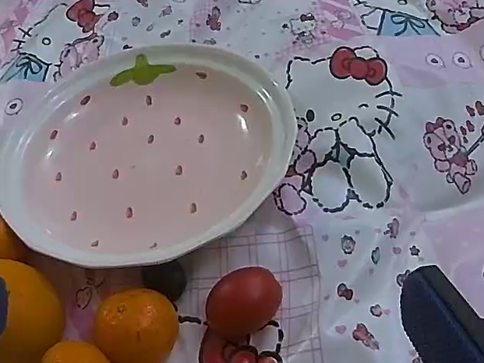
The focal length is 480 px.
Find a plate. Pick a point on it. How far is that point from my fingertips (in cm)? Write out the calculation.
Where the fingertips would meet: at (208, 268), depth: about 12.9 cm
Plate: at (146, 163), depth: about 32.3 cm
Ahead = object depth - fingertip depth = 32.3 - 12.9 = 19.4 cm
Right of the fingertips: about -4.0 cm
Down from the fingertips: about -1.8 cm
Total distance = sqrt(ahead^2 + right^2 + down^2) = sqrt(19.4^2 + (-4.0)^2 + (-1.8)^2) = 19.9 cm
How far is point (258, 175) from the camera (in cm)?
28.3
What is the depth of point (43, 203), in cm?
29.7
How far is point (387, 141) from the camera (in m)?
0.283
